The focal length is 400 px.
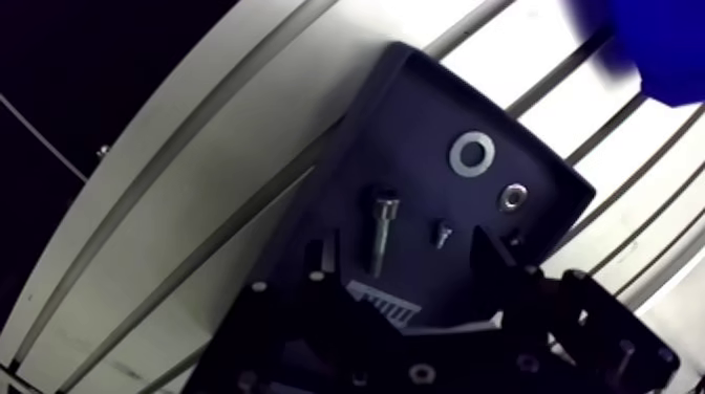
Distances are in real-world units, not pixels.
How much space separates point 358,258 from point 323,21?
11.9 centimetres

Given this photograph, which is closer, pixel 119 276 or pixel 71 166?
pixel 71 166

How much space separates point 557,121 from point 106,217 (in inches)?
9.95

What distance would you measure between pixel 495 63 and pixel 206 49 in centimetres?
13.2

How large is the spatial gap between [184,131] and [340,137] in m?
0.078

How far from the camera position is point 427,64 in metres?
0.154

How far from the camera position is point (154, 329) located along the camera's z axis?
0.235 m

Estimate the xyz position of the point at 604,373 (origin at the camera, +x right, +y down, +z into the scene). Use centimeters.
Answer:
(7.7, 5.0, 8.9)

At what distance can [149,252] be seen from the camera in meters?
0.206

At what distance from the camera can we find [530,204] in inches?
8.04

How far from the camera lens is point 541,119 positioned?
0.617 feet

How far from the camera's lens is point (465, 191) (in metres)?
0.196

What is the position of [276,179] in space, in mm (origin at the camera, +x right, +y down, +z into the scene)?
(-30, -11, 197)

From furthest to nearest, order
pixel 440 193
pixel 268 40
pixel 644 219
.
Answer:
pixel 644 219 > pixel 440 193 > pixel 268 40

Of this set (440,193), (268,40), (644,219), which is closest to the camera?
(268,40)

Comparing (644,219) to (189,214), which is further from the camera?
(644,219)

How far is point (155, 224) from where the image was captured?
0.650 feet

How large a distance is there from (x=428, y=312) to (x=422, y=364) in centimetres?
15.9

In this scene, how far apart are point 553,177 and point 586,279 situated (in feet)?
0.290

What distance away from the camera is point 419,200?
197 mm

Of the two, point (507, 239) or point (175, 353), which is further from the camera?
point (175, 353)

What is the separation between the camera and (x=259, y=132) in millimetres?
180

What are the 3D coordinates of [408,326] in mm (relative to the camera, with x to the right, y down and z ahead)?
(44, 78, 239)
